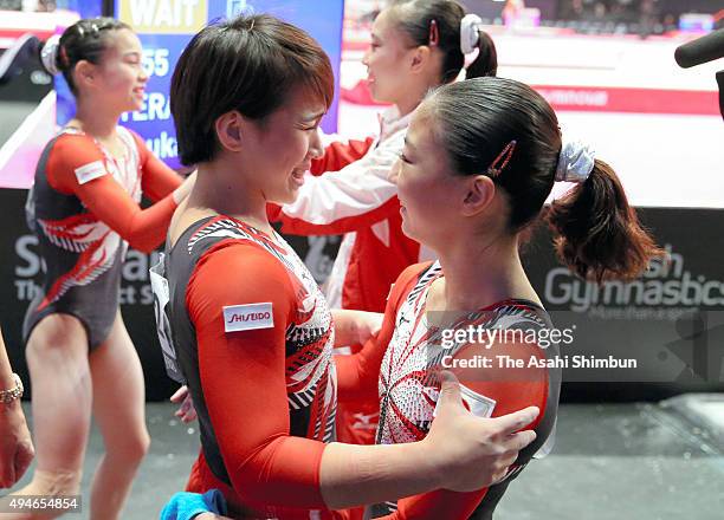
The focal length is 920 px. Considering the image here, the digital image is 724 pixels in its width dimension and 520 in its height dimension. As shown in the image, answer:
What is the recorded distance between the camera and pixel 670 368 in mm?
4535

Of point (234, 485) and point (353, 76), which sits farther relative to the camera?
point (353, 76)

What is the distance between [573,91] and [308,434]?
451cm

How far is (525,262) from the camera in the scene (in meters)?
4.35

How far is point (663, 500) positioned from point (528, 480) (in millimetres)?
523

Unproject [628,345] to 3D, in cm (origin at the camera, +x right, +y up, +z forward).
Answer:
(129, -42, 445)

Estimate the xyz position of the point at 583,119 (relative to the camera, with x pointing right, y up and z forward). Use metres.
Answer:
(1.34, 0.85, 5.53)

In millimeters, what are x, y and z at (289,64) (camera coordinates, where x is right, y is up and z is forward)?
(-103, 278, 1302)

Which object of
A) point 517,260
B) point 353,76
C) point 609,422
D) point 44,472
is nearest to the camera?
point 517,260

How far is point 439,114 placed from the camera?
1.37m

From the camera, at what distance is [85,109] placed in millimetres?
2973

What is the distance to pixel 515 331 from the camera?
129cm

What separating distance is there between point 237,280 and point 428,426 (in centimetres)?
39

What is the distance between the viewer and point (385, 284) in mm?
2592

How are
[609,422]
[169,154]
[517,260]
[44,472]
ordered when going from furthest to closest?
[609,422], [169,154], [44,472], [517,260]

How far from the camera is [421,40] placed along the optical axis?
8.43ft

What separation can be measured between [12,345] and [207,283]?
10.8ft

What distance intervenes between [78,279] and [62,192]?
295mm

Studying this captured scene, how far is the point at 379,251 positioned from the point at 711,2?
412cm

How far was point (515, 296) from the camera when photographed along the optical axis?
1.38 metres

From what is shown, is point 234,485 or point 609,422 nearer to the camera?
point 234,485

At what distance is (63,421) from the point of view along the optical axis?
2.84 metres

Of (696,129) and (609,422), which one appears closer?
(609,422)
